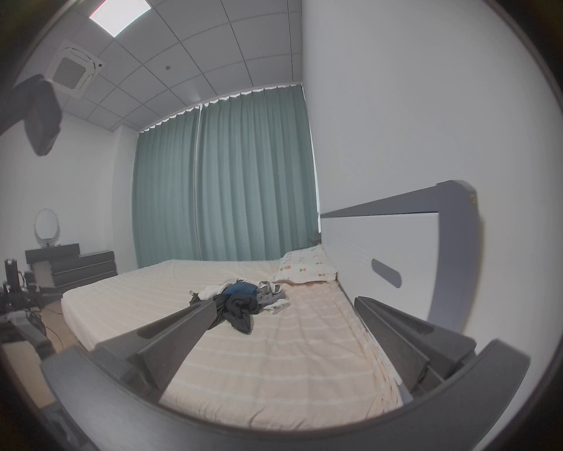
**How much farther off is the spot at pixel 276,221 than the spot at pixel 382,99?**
1.685 metres

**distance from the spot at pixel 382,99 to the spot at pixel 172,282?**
1.544 metres

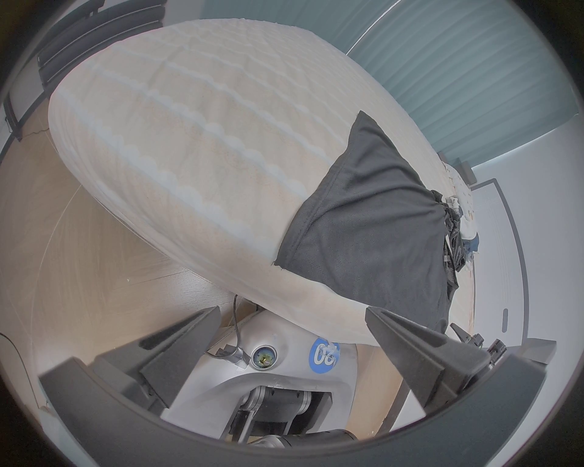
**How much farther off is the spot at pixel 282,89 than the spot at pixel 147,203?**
0.102 metres

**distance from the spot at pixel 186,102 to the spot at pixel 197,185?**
0.118 metres

